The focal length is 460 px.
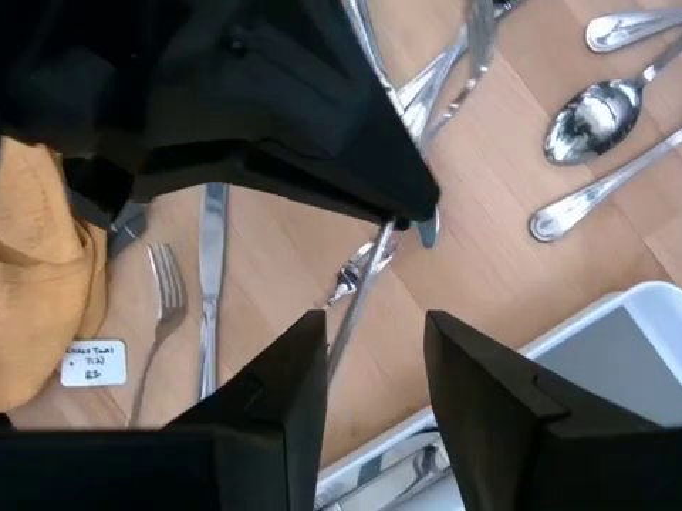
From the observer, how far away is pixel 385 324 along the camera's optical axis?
1.054ft

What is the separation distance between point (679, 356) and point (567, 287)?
76mm

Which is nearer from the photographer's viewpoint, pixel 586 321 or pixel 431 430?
pixel 586 321

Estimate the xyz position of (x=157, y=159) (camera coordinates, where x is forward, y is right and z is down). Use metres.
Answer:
(0.114, -0.046, -0.024)

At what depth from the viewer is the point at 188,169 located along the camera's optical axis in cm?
11.9

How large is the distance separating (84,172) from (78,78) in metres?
0.053

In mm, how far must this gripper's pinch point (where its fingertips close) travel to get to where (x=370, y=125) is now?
50

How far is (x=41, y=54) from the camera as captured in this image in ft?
0.282

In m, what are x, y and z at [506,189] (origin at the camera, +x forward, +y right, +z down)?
(0.304, 0.109, -0.043)

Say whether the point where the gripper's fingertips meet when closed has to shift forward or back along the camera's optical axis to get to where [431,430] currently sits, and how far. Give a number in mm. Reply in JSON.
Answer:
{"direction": "forward", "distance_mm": 197}

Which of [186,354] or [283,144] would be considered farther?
[186,354]

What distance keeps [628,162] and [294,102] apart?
0.901ft

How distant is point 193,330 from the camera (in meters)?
0.342

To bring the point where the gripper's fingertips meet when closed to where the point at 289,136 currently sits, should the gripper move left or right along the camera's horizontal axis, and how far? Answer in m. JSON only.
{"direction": "left", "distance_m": 0.020}

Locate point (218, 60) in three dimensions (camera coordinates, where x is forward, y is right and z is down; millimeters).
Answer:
(84, -23, -36)

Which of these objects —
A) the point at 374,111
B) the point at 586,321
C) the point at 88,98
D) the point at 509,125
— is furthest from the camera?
the point at 509,125

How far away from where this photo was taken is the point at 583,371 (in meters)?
0.301

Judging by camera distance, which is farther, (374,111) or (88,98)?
(374,111)

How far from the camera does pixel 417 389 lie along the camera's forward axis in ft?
1.052

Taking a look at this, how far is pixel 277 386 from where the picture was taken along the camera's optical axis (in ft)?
0.227

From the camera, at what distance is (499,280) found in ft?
1.012

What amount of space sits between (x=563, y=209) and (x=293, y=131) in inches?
9.80

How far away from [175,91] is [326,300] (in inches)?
9.80

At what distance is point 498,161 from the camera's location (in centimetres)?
30.4

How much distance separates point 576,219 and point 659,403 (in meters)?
0.130

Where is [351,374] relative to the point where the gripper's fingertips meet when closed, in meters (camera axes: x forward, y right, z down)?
(0.217, -0.001, 0.066)

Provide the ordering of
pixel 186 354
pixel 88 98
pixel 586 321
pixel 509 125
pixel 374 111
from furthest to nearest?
pixel 186 354
pixel 509 125
pixel 586 321
pixel 374 111
pixel 88 98
